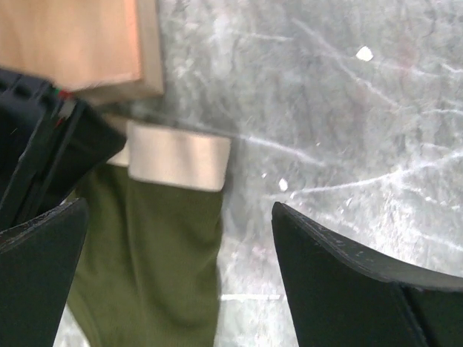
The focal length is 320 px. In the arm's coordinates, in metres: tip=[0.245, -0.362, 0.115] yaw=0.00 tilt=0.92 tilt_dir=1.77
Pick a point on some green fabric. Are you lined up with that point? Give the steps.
Green fabric: at (143, 298)
Where the gripper would land, going straight down: (213, 196)
Error right in the picture: about -0.052 m
Error up in the picture: about -0.079 m
Picture right, in the arm's axes = (cos(yaw), sin(yaw)) = (cos(0.00), sin(0.00)) = (1.000, 0.000)
Picture up, in the arm's axes = (-sin(yaw), cos(yaw)) = (0.000, 1.000)
Move = error right * picture right + error up * picture up = -0.052 * (1.000, 0.000) + (-0.079) * (0.000, 1.000) = (-0.052, -0.079) m
Target = tip + move = (0.245, -0.362) + (-0.052, -0.079) = (0.193, -0.441) m
Length of the move = sqrt((-0.052)^2 + (-0.079)^2) = 0.095 m
Lined up (within 0.02 m)? 0.095 >= 0.02, so no
